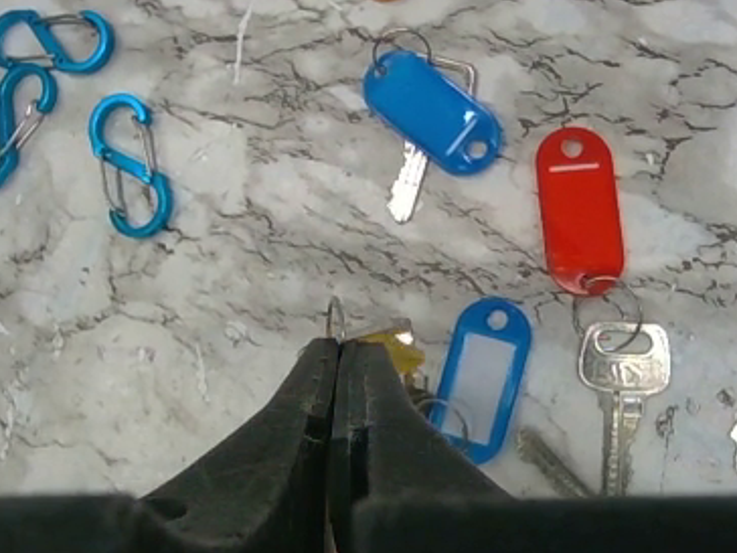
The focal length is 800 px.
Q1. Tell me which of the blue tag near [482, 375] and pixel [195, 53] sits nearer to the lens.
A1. The blue tag near [482, 375].

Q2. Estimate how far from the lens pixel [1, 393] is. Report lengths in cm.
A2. Approximately 28.0 cm.

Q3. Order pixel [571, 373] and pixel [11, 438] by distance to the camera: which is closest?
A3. Pixel [571, 373].

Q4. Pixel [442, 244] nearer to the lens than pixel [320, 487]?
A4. No.

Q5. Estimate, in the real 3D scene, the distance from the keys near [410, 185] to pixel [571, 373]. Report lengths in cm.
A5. Approximately 7.4 cm.

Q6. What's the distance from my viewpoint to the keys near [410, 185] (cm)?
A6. Approximately 24.4 cm.

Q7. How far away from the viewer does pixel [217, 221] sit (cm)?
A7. Approximately 26.2 cm.

